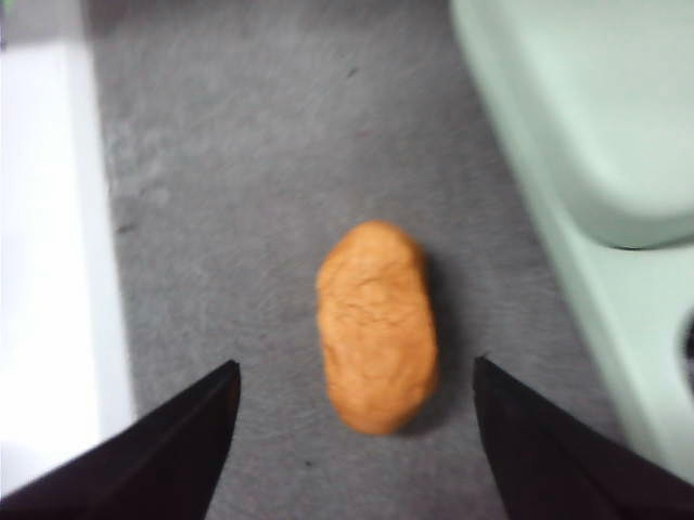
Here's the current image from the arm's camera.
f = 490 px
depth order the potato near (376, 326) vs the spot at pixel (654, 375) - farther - the potato near (376, 326)
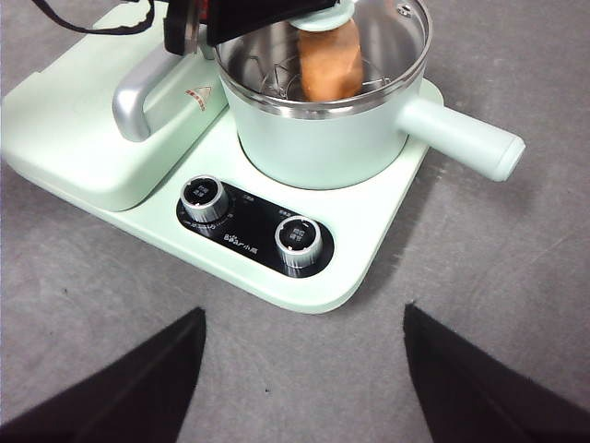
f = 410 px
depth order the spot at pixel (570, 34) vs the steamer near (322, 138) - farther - the spot at pixel (570, 34)
